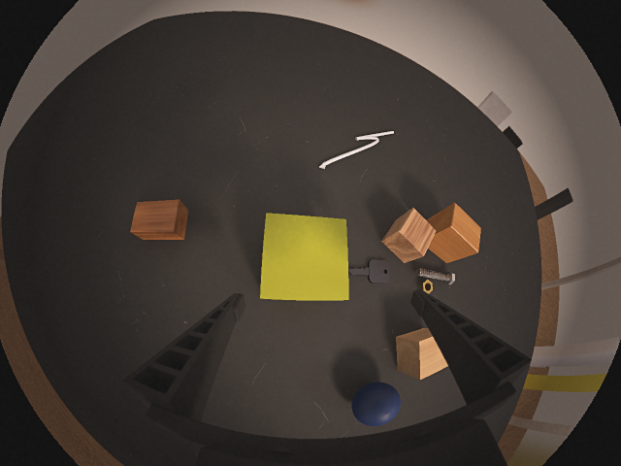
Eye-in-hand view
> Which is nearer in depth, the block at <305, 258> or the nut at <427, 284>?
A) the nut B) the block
B)
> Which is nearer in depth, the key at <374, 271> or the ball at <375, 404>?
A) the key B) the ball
B)
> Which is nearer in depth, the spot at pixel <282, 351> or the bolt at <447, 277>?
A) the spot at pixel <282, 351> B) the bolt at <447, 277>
A)
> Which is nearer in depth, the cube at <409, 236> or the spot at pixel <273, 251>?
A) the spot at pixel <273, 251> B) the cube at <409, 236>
A)
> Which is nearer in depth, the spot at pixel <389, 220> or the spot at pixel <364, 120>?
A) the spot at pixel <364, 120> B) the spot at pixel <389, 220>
B)
